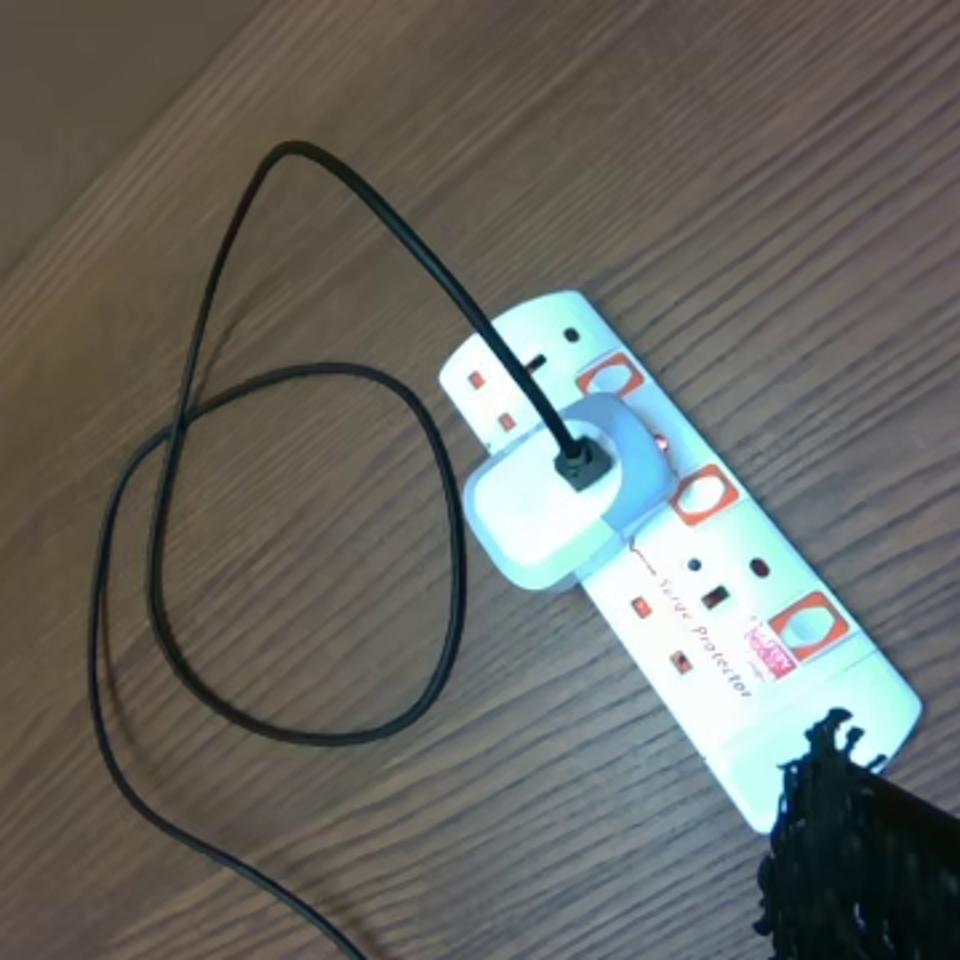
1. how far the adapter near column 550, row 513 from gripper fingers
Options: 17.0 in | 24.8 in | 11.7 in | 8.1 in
8.1 in
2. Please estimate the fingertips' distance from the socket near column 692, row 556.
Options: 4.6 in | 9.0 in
9.0 in
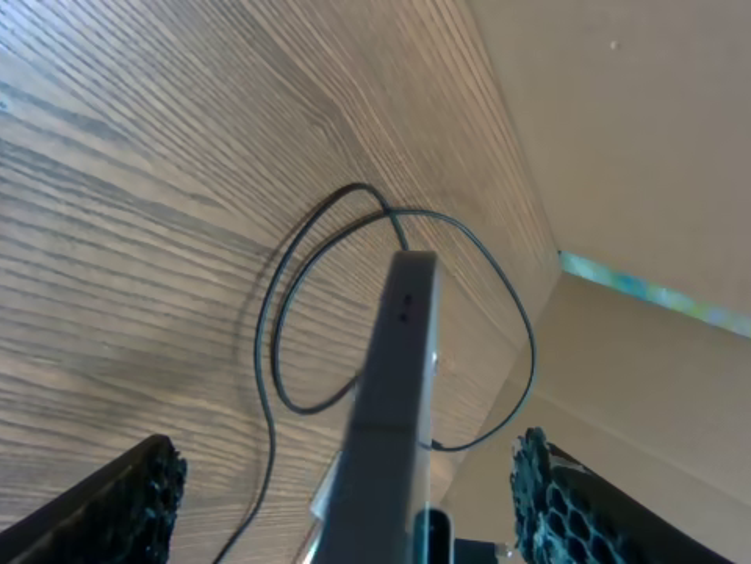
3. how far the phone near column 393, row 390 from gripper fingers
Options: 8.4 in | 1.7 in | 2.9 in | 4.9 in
1.7 in
